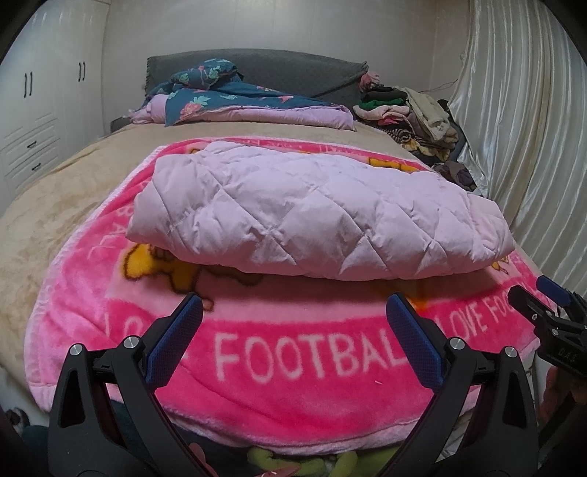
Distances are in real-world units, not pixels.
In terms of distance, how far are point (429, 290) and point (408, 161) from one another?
747mm

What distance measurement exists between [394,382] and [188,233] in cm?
26.2

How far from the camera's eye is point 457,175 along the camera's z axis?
1391 millimetres

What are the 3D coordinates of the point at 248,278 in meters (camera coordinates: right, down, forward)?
(-0.054, 0.054, 0.267)

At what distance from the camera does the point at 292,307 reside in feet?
0.803

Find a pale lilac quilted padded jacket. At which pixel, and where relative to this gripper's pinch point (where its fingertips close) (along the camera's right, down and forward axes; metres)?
(316, 217), offset (0.023, -0.051, 0.092)

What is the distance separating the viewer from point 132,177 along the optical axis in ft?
1.558

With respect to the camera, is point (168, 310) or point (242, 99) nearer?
point (168, 310)

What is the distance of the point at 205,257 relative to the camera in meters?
0.214

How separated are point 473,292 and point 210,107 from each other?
1.450m

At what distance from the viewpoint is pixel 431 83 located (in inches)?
72.61

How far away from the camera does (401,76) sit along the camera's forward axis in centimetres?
190.5

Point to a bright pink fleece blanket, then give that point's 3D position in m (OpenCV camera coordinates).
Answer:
(294, 371), at (0.001, 0.131, 0.188)

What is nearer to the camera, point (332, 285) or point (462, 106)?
point (332, 285)

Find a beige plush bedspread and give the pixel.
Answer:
(66, 198)

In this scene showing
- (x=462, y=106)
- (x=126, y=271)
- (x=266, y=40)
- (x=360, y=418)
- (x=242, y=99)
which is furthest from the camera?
(x=266, y=40)

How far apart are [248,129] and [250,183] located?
3.146ft

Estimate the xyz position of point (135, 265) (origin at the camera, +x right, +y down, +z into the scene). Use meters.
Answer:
(-0.209, 0.042, 0.244)

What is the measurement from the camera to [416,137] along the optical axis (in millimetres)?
1604

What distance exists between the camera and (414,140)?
1602 millimetres
